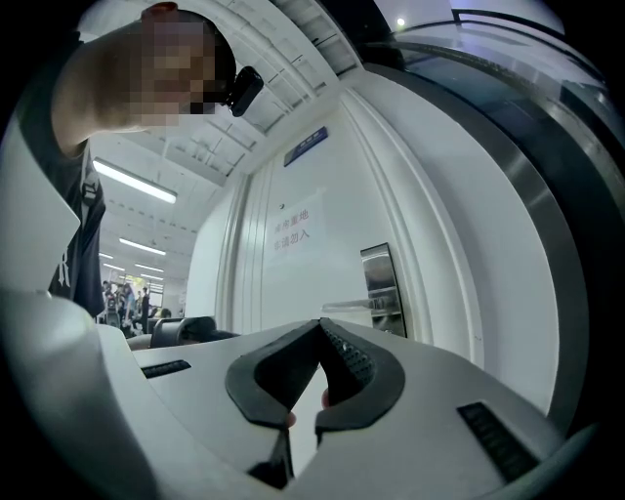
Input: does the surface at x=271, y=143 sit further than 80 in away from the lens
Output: nope
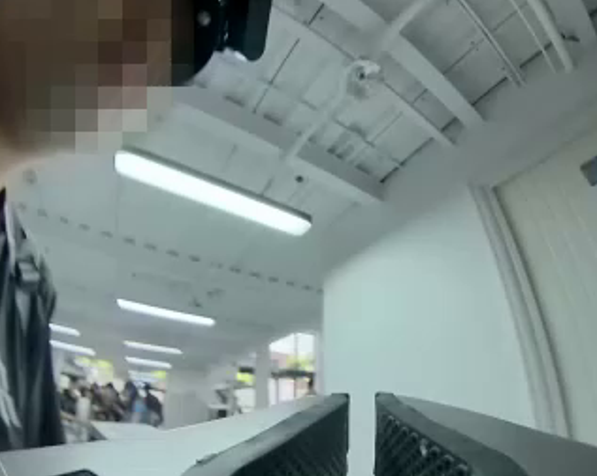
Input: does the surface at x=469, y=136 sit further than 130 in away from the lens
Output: nope
